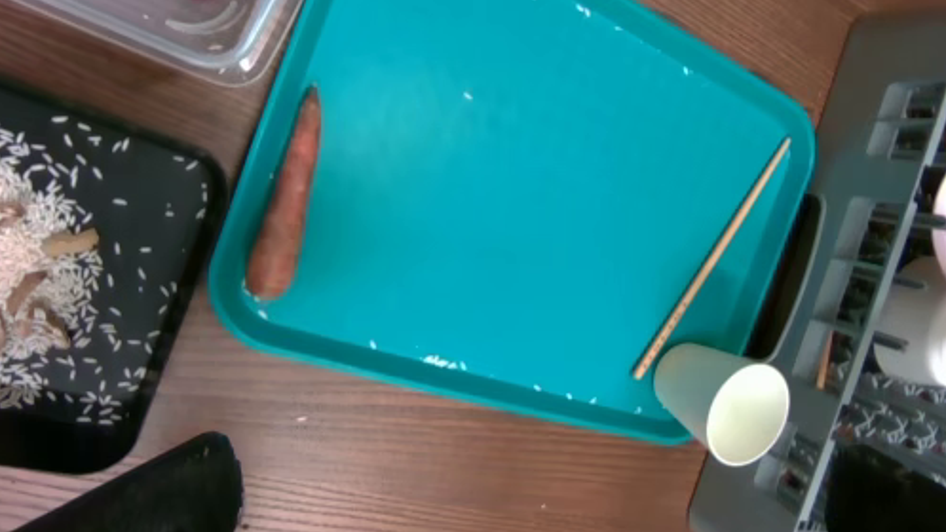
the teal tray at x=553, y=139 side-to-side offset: 0.012 m to the right
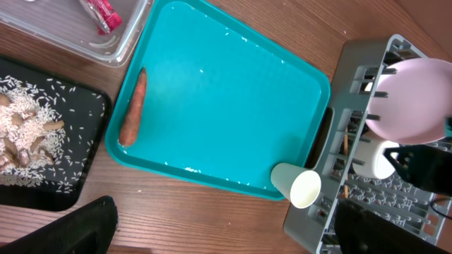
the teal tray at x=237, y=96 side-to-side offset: 0.021 m to the right
